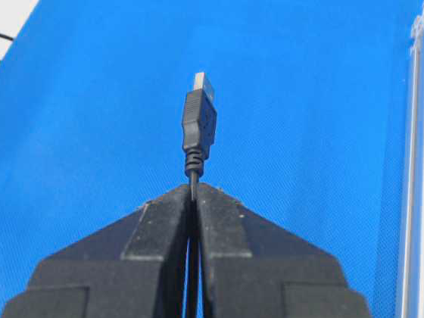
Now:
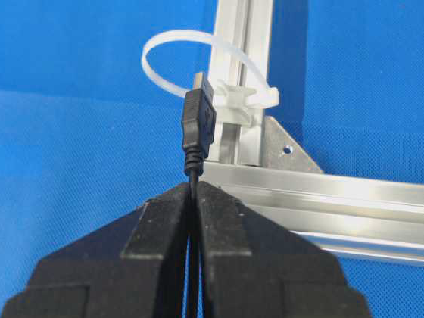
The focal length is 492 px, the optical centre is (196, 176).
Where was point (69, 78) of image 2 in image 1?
out of view
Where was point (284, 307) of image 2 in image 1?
on the gripper
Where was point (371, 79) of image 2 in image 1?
out of view
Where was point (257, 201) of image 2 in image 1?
out of view
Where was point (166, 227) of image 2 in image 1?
on the gripper
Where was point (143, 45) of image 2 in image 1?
out of view
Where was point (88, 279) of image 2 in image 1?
on the gripper
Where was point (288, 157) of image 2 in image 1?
out of view
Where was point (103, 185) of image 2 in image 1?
out of view
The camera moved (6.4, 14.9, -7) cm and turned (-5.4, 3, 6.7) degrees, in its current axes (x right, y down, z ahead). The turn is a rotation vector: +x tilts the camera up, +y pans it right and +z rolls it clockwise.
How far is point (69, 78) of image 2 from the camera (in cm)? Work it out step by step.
In image 1: out of view, so can't triangulate
Estimated depth ≈ 27.7 cm
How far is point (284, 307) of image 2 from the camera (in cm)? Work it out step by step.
In image 1: it moves with the camera, so can't triangulate
Estimated depth ≈ 7.1 cm
